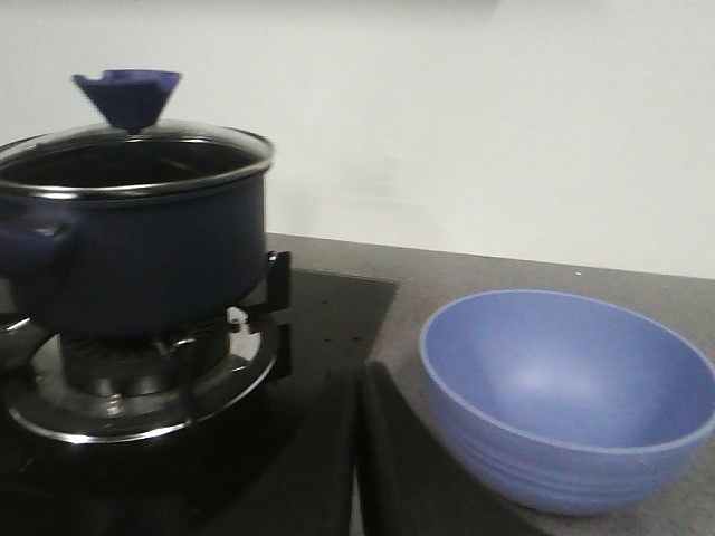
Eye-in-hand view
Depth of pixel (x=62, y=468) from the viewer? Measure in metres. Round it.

0.30 metres

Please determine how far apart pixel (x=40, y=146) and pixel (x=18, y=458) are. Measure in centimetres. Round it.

18 centimetres

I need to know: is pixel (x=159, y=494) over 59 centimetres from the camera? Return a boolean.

false

